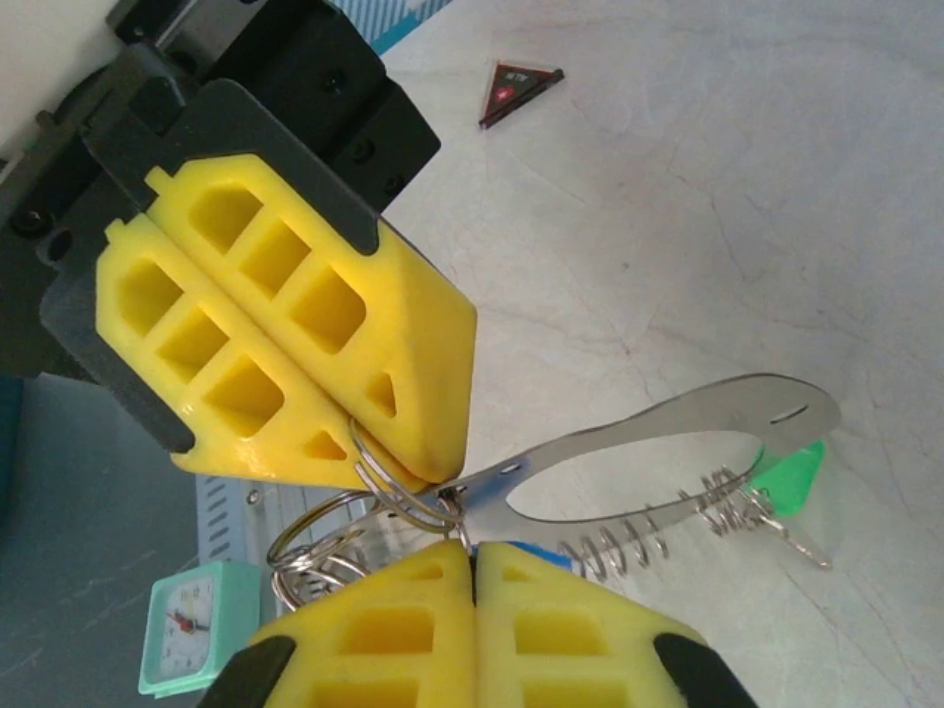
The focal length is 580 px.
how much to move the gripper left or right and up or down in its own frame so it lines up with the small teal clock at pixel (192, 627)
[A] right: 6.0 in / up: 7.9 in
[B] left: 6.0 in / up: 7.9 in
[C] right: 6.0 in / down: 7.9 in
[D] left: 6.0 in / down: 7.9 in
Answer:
[D]
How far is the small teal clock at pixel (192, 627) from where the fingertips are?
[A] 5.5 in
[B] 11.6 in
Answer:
[B]
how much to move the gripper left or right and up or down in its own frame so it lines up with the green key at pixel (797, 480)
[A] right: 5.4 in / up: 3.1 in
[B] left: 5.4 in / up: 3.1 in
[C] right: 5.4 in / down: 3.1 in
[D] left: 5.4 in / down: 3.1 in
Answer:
[C]
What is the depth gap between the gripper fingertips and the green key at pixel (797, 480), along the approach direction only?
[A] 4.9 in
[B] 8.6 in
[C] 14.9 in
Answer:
[A]
